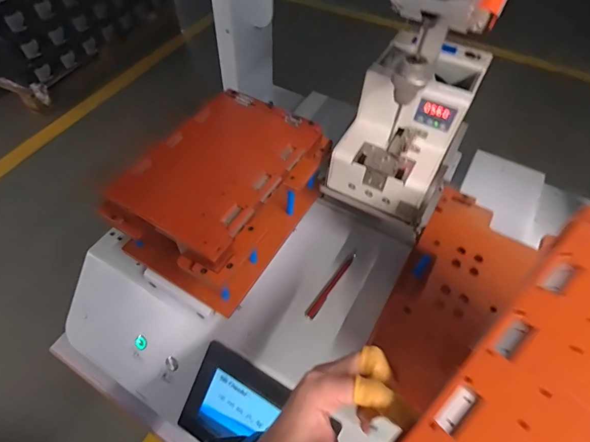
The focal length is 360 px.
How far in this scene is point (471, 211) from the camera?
476 mm

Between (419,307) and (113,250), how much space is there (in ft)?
1.554

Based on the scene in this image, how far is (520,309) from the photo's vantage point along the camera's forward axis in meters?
0.251

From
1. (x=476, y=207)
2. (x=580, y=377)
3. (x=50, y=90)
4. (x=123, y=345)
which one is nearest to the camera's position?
(x=580, y=377)

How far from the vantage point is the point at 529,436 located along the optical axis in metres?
0.212

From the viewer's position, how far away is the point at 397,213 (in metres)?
0.497

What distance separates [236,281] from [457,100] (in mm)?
351

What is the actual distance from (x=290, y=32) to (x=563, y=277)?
2.051 ft

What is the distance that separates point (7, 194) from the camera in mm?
1515

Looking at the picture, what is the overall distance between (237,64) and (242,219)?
1.281ft

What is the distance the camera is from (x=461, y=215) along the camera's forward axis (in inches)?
18.58

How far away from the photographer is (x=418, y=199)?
0.465 meters

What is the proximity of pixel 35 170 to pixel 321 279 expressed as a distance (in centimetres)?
167.0

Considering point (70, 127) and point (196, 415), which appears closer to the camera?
point (196, 415)

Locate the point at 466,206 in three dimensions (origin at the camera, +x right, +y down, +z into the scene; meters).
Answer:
(0.221, -0.019, 0.480)

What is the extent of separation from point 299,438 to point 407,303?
19.7cm

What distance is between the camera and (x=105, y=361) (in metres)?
0.549

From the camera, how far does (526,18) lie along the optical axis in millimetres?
681

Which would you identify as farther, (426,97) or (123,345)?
(123,345)

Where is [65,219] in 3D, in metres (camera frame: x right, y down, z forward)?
(-1.079, -0.005, 1.647)

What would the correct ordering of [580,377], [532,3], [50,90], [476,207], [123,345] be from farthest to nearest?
[50,90], [532,3], [123,345], [476,207], [580,377]

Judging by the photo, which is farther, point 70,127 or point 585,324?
point 70,127

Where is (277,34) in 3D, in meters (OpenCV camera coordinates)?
(-0.034, -0.359, 0.693)
